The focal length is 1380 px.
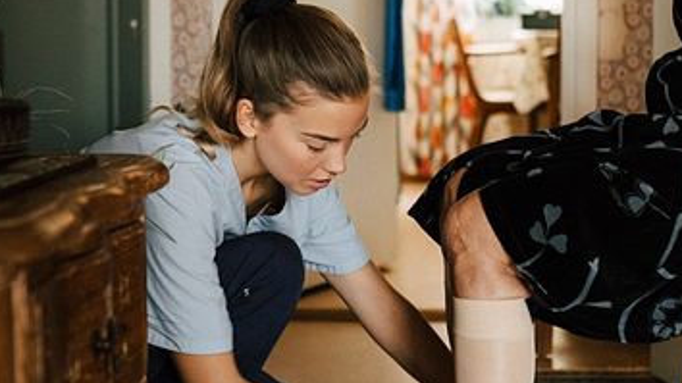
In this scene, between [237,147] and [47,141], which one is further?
[47,141]

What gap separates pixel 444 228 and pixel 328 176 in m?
0.19

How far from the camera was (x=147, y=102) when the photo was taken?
13.5 feet

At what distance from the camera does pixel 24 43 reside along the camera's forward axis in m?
3.83

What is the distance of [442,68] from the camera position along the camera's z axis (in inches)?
341

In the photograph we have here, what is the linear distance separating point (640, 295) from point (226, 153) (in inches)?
24.6

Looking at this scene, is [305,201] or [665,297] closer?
[665,297]

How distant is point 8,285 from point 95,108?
2.98 m

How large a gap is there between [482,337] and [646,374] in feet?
5.65

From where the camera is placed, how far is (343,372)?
3449mm

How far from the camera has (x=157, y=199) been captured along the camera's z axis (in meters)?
1.88

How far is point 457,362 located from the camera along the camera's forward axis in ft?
6.08

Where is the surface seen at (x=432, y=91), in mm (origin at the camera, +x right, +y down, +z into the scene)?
(572, -627, 8642)

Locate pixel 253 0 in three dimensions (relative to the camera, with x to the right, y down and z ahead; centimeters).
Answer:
(-12, -27, 193)

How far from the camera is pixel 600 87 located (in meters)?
3.99

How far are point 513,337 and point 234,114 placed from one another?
0.50m

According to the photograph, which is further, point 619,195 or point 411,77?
point 411,77

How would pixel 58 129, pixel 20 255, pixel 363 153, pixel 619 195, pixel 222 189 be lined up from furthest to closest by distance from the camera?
pixel 363 153 → pixel 58 129 → pixel 222 189 → pixel 619 195 → pixel 20 255

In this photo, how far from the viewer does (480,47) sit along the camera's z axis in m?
7.79

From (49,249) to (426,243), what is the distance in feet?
16.2

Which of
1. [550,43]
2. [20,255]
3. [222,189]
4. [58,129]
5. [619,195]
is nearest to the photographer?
[20,255]

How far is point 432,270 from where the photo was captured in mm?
5144

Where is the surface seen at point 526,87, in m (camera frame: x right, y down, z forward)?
(0.99, -0.56, 7.37)
